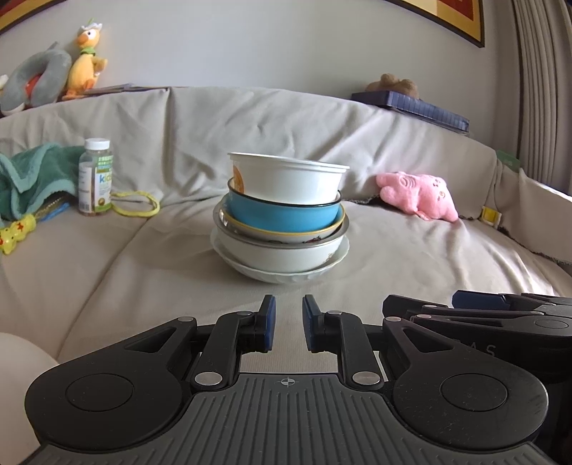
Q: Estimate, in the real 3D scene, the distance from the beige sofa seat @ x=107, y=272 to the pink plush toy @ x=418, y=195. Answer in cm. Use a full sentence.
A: In the real scene, the beige sofa seat @ x=107, y=272 and the pink plush toy @ x=418, y=195 are separated by 69.1 cm, point to point.
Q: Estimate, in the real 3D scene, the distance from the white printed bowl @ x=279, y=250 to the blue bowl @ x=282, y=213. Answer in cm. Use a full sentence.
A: In the real scene, the white printed bowl @ x=279, y=250 and the blue bowl @ x=282, y=213 are separated by 3.9 cm, point to point.
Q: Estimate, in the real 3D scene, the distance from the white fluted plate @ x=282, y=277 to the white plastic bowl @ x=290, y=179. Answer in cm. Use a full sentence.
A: In the real scene, the white fluted plate @ x=282, y=277 and the white plastic bowl @ x=290, y=179 are separated by 10.7 cm, point to point.
